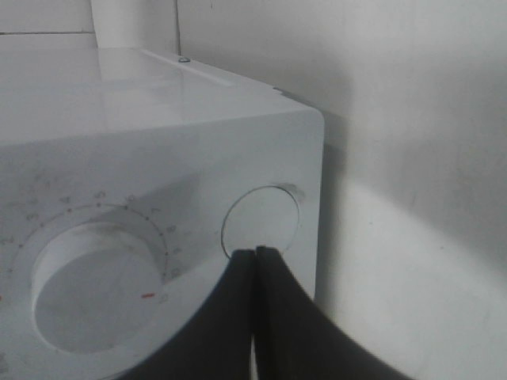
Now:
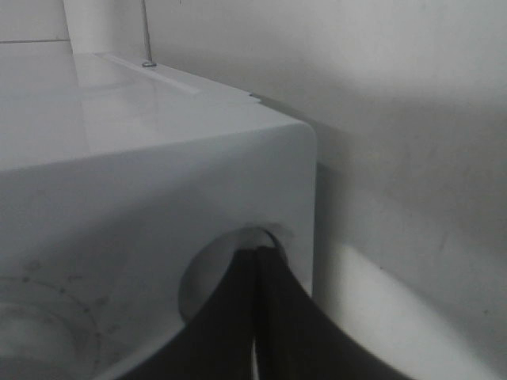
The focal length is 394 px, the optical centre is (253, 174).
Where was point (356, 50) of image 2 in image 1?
[355, 55]
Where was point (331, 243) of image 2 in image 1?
[332, 206]
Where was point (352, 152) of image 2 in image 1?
[350, 133]
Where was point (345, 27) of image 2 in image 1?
[348, 38]
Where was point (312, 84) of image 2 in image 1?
[321, 80]
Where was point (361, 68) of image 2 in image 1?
[359, 69]
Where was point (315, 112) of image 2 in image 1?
[323, 102]
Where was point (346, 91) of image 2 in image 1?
[347, 86]
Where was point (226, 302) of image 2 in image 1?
on the gripper
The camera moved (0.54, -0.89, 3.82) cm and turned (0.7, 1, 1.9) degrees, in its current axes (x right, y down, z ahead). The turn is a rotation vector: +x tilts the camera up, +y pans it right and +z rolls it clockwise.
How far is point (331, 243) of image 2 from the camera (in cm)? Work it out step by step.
Match in image 1: (332, 206)
Lens distortion: small
Corrected for the turn = (332, 206) rotated by (-0.7, -1, -1.9) degrees = (326, 208)
Parallax in y = 208 - 243 = -35 px
Pixels from centre = 208 - 174 = 34 px
Depth = (focal length * move down - pixels from centre * move ahead) / parallax = (394 * (-0.89) - 34 * 3.82) / (-35) = (-350.66 - 129.88) / (-35) = -480.54 / (-35) = 13.7 cm
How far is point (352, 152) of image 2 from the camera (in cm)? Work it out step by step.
Match in image 1: (350, 133)
Lens distortion: small
Corrected for the turn = (350, 133) rotated by (-0.7, -1, -1.9) degrees = (341, 135)
Parallax in y = 135 - 152 = -17 px
Pixels from centre = 135 - 174 = -39 px
Depth = (focal length * move down - pixels from centre * move ahead) / parallax = (394 * (-0.89) - (-39) * 3.82) / (-17) = (-350.66 - (-148.98)) / (-17) = -201.68 / (-17) = 11.9 cm
